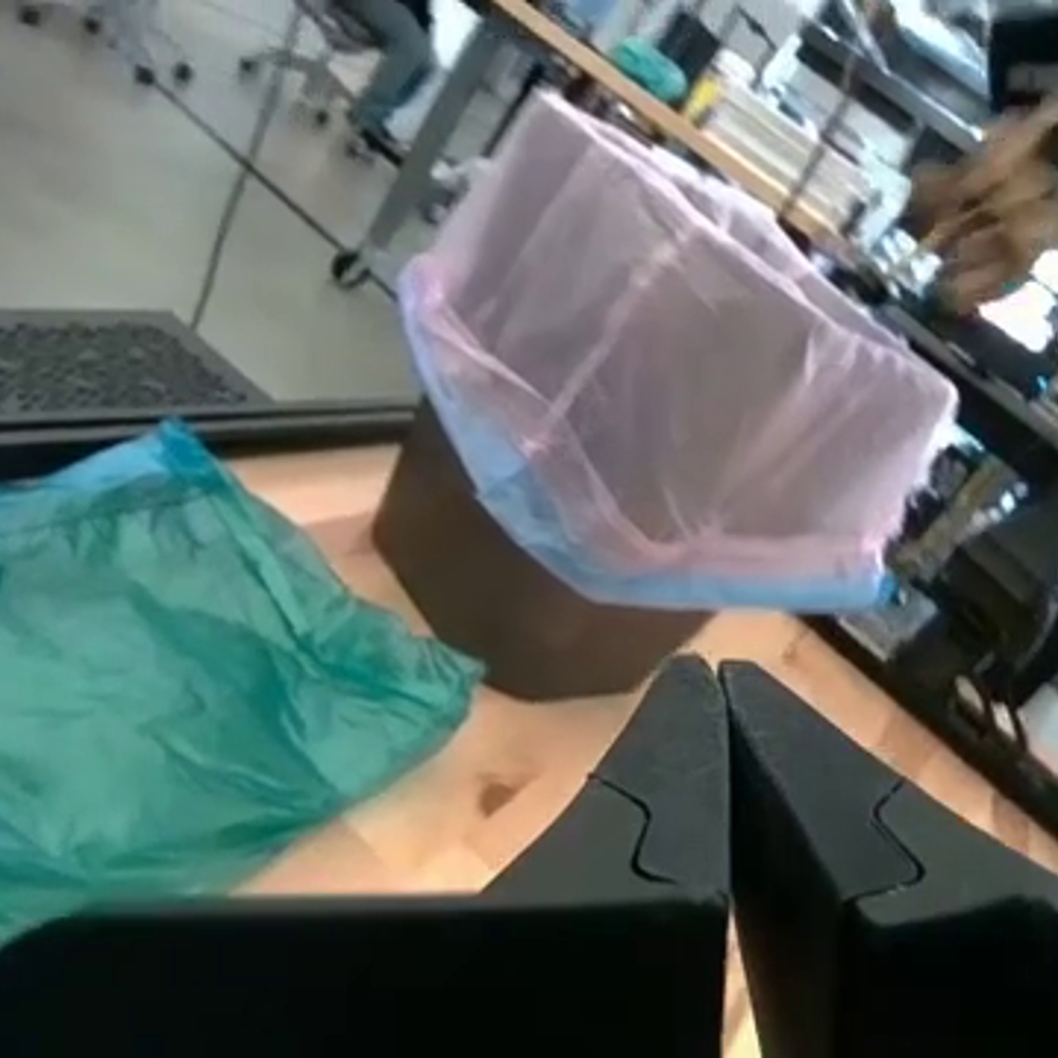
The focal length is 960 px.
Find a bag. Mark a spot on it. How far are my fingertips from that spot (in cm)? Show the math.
Where the fingertips would meet: pixel (725, 705), depth: about 11.0 cm
Bag: pixel (659, 398), depth: about 38.2 cm
Forward = object depth - fingertip depth = 38.2 - 11.0 = 27.2 cm
Right of the fingertips: about -0.1 cm
Down from the fingertips: about -7.5 cm
Total distance = sqrt(forward^2 + right^2 + down^2) = sqrt(27.2^2 + (-0.1)^2 + (-7.5)^2) = 28.2 cm
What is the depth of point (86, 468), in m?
0.39
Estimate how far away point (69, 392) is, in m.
0.81
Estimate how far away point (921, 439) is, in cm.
46.2
